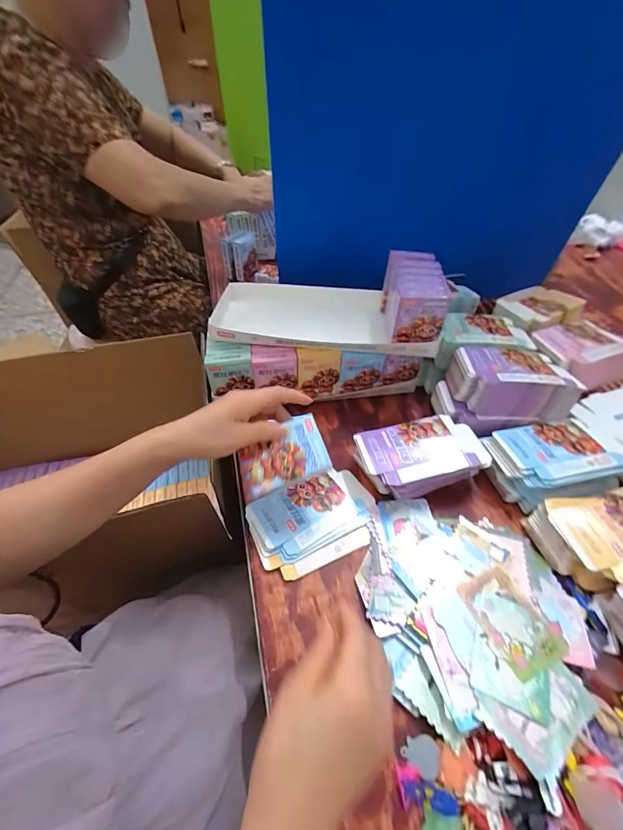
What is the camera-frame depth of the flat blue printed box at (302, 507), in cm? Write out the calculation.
Edges: (257, 537), (364, 487)
Actual span parallel to the image plane ≈ 15.0 cm
Apparent span = sqrt((364 - 257)^2 + (537 - 487)^2) = 118 px
Focal length ≈ 340 px
Distance from the camera = focal length * actual span / apparent span = 340 * 15.0 / 118 = 43.2 cm
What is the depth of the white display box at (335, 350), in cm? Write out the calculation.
Edges: (206, 337), (438, 347)
Actual span parallel to the image plane ≈ 38.6 cm
Apparent span = sqrt((438 - 206)^2 + (347 - 337)^2) = 232 px
Distance from the camera = focal length * actual span / apparent span = 340 * 38.6 / 232 = 56.6 cm
